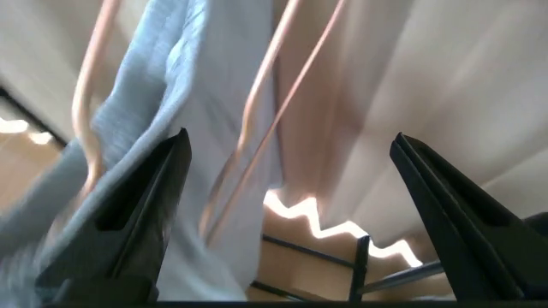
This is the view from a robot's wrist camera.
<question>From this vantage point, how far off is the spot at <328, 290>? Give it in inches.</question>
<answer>Maybe 37.5 inches.</answer>
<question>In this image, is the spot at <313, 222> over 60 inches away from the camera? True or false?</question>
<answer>false</answer>
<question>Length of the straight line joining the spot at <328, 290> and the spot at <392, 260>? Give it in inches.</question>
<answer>Around 10.1 inches, point to point.</answer>
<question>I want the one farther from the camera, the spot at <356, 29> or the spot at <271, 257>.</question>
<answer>The spot at <271, 257>, it's more distant.</answer>
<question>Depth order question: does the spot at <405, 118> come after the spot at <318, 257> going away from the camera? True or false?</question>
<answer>false</answer>
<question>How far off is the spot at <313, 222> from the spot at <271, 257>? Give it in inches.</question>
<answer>My estimate is 8.0 inches.</answer>
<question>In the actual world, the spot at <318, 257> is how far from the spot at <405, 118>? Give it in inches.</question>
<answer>My estimate is 26.5 inches.</answer>
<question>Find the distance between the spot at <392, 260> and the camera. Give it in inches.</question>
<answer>Looks like 39.0 inches.</answer>
